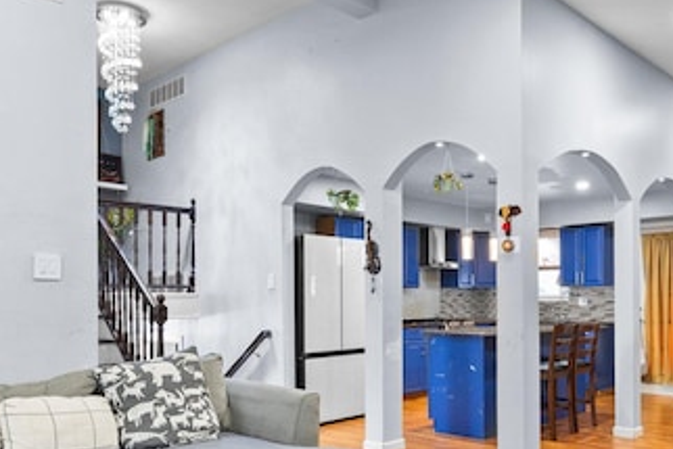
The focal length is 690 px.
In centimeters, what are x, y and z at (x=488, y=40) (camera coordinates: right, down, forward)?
(106, -126, 484)

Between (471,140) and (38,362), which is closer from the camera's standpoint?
(38,362)

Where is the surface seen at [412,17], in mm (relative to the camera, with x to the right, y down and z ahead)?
(595, -1530, 5333)

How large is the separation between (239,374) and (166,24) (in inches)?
129

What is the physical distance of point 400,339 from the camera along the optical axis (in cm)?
549

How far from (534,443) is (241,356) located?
10.1 ft

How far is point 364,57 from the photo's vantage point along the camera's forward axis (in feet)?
18.6

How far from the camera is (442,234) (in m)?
10.1

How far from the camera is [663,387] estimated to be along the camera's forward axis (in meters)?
8.56

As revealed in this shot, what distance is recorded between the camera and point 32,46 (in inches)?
148

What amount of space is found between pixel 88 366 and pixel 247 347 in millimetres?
2834

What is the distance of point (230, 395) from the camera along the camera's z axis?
371 centimetres

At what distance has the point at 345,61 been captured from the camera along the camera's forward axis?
19.1 feet

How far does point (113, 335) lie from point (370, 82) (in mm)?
2891

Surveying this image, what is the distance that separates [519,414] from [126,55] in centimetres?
440

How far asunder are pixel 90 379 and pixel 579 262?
24.6 feet

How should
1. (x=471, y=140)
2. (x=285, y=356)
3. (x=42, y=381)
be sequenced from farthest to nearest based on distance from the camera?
(x=285, y=356) > (x=471, y=140) > (x=42, y=381)

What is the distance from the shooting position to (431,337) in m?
6.25

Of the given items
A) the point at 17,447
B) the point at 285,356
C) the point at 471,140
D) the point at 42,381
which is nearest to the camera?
the point at 17,447

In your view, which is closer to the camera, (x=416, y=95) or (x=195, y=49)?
(x=416, y=95)

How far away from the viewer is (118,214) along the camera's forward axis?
694 centimetres

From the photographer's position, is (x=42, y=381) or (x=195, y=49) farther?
(x=195, y=49)

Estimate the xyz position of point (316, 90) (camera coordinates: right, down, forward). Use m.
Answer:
(-0.14, -1.11, 6.07)
